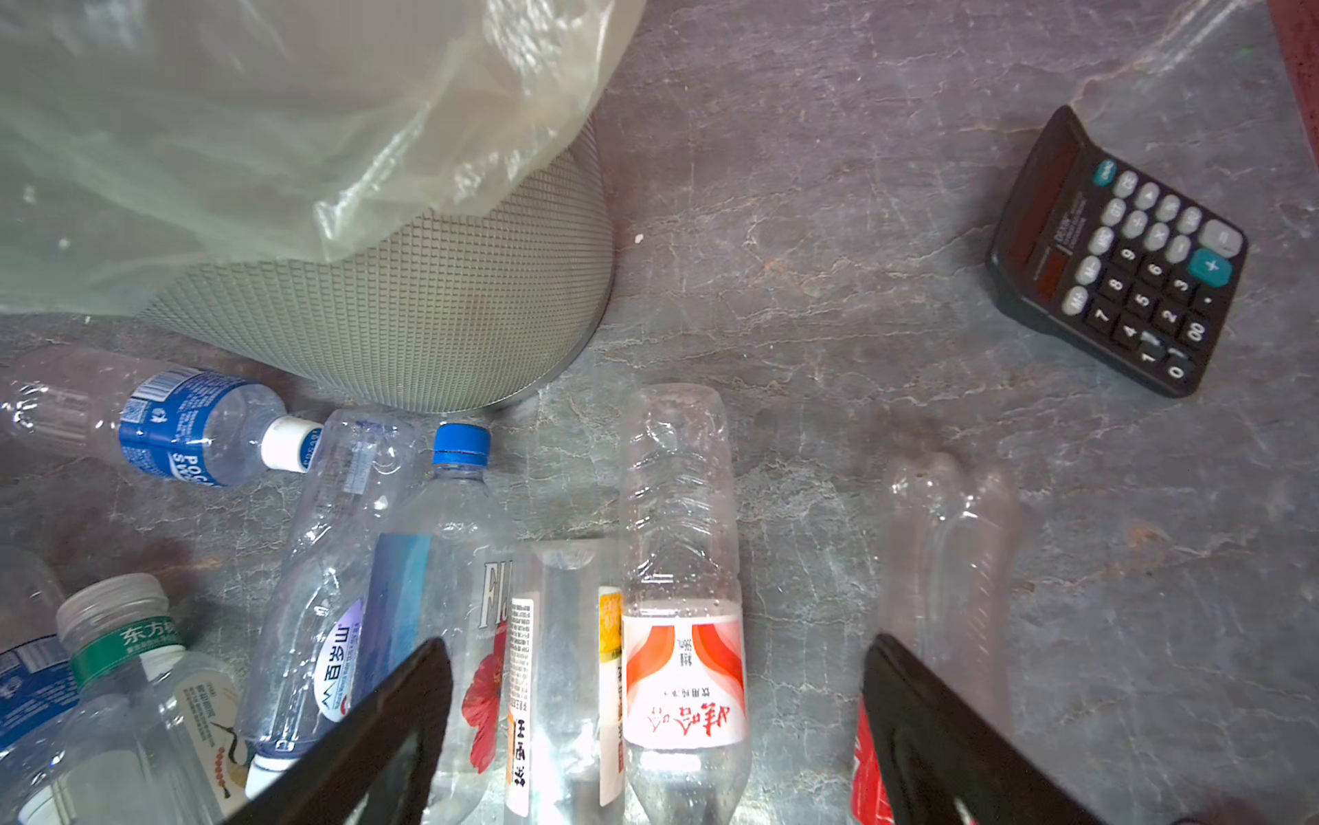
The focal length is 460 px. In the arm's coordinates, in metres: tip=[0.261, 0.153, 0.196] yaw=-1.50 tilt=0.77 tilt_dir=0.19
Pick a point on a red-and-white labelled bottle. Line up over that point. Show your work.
Red-and-white labelled bottle: at (681, 665)
Spot straight below the gripper: (684, 608)
Gap right in the picture: about -0.002 m
Gap up in the picture: about -0.022 m
Picture right, in the arm's axes = (cos(yaw), sin(yaw)) = (cos(-1.50), sin(-1.50)) = (0.071, -0.997)
Picture up, in the arm's axes = (-sin(yaw), cos(yaw)) = (0.997, 0.071)
Move = gap right * picture right + gap up * picture up = -0.002 * (0.071, -0.997) + (-0.022) * (0.997, 0.071) = (-0.022, 0.000) m
New position = tip + move = (0.261, 0.153) + (-0.022, 0.000) = (0.239, 0.153) m
Distance to move = sqrt((-0.022)^2 + 0.000^2) = 0.022 m
Lined up before moving (within 0.02 m)? 0.022 >= 0.02, so no
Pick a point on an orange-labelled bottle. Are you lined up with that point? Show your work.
Orange-labelled bottle: at (565, 678)
Spot straight below the gripper: (684, 608)
Gap right in the picture: about -0.057 m
Gap up in the picture: about -0.031 m
Picture right, in the arm's axes = (cos(yaw), sin(yaw)) = (cos(-1.50), sin(-1.50)) = (0.071, -0.997)
Picture up, in the arm's axes = (-sin(yaw), cos(yaw)) = (0.997, 0.071)
Move = gap right * picture right + gap up * picture up = -0.057 * (0.071, -0.997) + (-0.031) * (0.997, 0.071) = (-0.035, 0.055) m
New position = tip + move = (0.261, 0.153) + (-0.035, 0.055) = (0.226, 0.208) m
Distance to move = sqrt((-0.035)^2 + 0.055^2) = 0.065 m
Lined up (within 0.02 m)? 0.065 >= 0.02, so no
